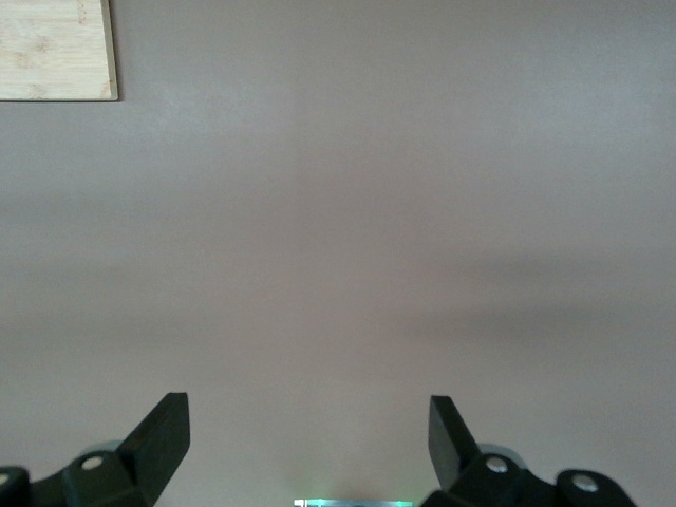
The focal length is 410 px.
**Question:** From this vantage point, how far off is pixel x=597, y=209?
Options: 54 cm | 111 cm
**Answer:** 54 cm

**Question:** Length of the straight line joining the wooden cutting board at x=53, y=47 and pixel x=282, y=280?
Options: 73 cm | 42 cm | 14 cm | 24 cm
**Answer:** 42 cm

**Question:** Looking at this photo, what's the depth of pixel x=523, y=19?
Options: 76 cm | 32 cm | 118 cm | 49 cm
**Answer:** 49 cm

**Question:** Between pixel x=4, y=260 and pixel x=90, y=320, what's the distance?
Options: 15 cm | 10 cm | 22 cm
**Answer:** 15 cm

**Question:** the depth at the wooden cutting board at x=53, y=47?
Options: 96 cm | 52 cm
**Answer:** 52 cm

